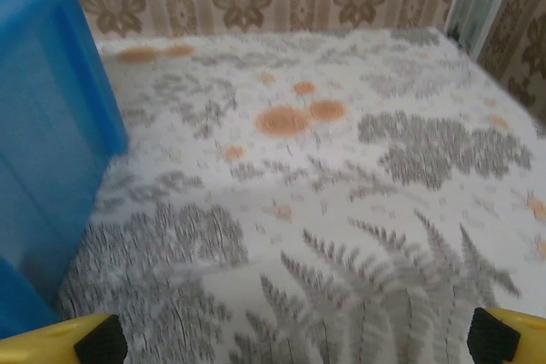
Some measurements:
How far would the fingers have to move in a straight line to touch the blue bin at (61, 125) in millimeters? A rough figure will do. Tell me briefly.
I estimate 167 millimetres.
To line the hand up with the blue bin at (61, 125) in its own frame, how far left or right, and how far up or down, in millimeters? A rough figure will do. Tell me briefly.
It's 121 millimetres left and 26 millimetres up.
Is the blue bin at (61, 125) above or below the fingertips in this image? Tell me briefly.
The blue bin at (61, 125) appears above the fingertips in the image.
